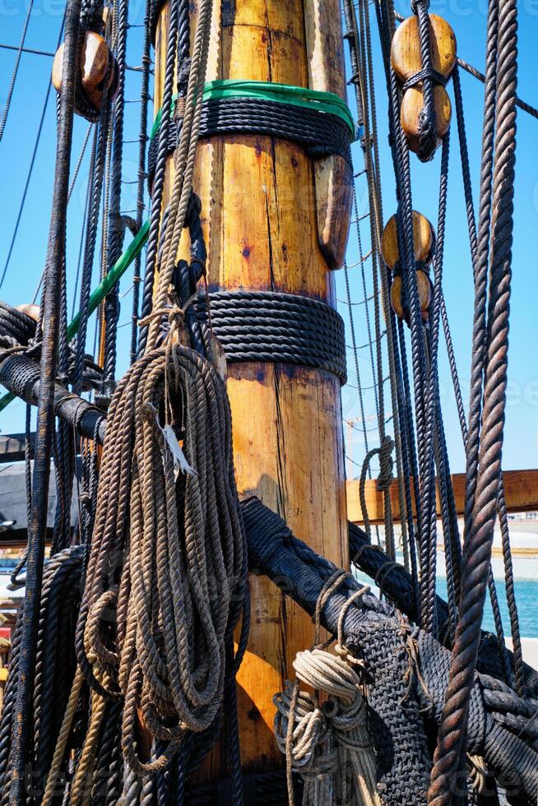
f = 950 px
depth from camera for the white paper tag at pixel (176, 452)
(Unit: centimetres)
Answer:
Around 183.1 centimetres.
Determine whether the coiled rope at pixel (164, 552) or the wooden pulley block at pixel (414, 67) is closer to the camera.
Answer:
The coiled rope.
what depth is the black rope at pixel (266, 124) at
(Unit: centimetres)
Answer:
Around 233.6 centimetres.
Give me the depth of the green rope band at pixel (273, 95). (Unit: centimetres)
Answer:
Around 236.7 centimetres.
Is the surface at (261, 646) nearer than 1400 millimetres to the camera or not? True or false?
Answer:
False.
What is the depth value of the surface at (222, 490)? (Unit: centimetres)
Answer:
Around 194.3 centimetres.
